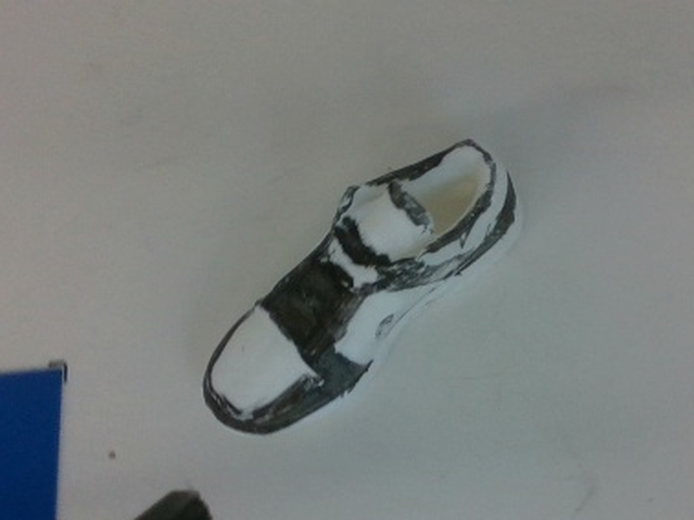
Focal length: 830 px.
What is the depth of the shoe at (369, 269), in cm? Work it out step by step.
True span ≈ 15.6 cm
Endpoints: (216, 417), (489, 154)
Span in the image = √((489 - 216)² + (417 - 154)²) = 379 px
Depth = focal length · true span / span in the image = 830 · 15.6 / 379 = 34.2 cm
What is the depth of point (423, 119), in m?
0.413
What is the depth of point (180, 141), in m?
0.427
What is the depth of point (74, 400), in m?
0.389
